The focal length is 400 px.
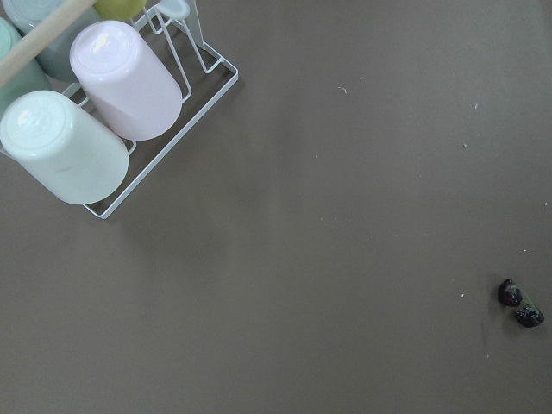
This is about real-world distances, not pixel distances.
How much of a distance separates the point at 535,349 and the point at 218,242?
369 millimetres

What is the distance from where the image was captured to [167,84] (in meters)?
0.35

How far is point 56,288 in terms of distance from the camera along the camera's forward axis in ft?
1.37

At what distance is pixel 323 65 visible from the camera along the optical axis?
1.605 ft

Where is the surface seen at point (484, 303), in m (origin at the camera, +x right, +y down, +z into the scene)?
(0.232, 0.105, 0.447)

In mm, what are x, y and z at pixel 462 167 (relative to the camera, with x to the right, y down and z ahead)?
(221, -49, 476)

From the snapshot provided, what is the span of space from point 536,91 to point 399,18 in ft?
0.64

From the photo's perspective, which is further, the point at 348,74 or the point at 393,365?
the point at 348,74

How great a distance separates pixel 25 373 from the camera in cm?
40.0

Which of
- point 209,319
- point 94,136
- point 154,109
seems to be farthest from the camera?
point 209,319

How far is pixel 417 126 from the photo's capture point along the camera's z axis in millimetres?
482

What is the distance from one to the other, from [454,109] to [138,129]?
37.0 cm

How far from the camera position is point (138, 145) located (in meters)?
0.45

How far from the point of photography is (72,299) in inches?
16.42

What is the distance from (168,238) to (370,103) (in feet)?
0.93

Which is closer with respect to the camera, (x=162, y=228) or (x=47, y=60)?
(x=47, y=60)

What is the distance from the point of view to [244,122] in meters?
0.47

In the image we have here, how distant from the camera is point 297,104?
477 millimetres

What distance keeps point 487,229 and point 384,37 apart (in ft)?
0.87

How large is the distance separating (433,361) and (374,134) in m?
0.26

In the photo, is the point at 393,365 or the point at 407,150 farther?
the point at 407,150

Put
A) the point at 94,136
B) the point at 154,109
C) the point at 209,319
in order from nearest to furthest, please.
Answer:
1. the point at 94,136
2. the point at 154,109
3. the point at 209,319

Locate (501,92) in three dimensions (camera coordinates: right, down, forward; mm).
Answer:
(281, -146, 499)
